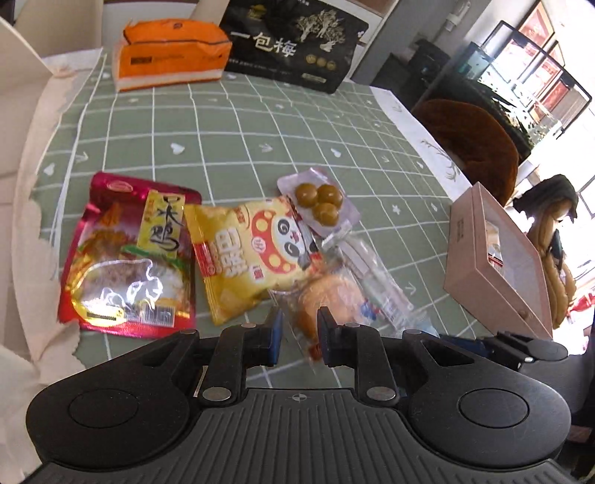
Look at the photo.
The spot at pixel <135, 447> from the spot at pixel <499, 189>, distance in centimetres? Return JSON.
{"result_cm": 116.5}
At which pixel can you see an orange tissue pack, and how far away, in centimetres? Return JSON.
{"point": [171, 48], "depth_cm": 26.3}
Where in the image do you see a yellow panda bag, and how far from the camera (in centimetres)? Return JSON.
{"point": [253, 253], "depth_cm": 19.4}
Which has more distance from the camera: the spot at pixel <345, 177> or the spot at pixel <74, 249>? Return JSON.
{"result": "spot at pixel <345, 177>"}
